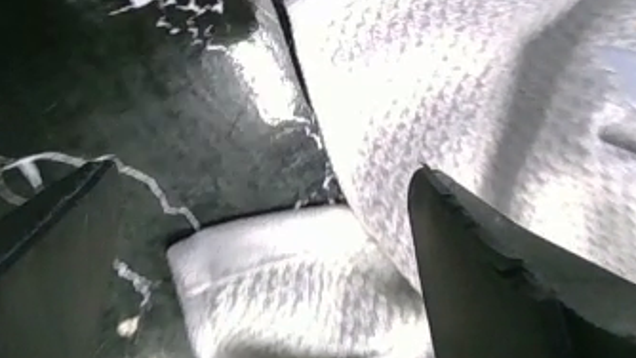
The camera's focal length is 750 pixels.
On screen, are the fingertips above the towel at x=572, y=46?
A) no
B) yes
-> A) no
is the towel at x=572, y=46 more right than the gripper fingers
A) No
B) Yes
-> B) Yes
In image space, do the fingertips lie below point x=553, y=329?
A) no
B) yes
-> A) no
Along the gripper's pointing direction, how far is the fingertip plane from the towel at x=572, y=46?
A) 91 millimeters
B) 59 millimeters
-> B) 59 millimeters
